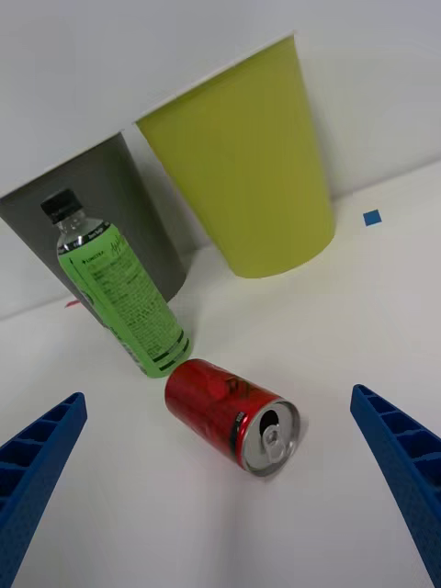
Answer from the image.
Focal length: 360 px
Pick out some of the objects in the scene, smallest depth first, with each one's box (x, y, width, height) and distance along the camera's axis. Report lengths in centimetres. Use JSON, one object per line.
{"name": "red soda can", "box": [165, 359, 135, 117], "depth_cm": 22.1}
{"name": "green bottle", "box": [41, 189, 150, 189], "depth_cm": 31.8}
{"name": "yellow bin", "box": [137, 37, 197, 240], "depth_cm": 36.6}
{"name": "gray bin", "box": [0, 134, 186, 182], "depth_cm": 43.4}

